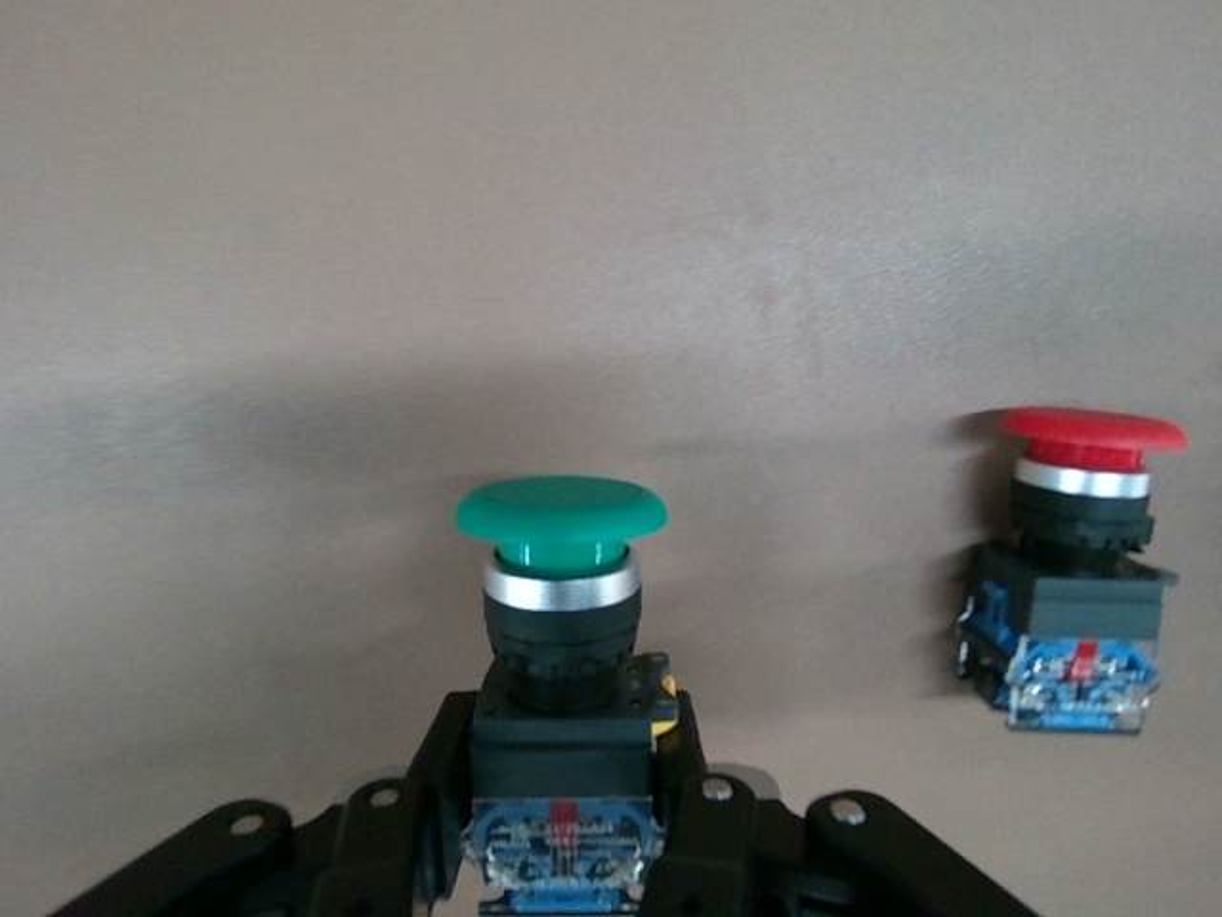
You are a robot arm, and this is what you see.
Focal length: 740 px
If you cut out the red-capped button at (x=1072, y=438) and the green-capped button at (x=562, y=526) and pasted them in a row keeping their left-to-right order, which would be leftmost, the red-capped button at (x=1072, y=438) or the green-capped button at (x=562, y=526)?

the green-capped button

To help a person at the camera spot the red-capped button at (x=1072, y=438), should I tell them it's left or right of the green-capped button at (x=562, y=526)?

right

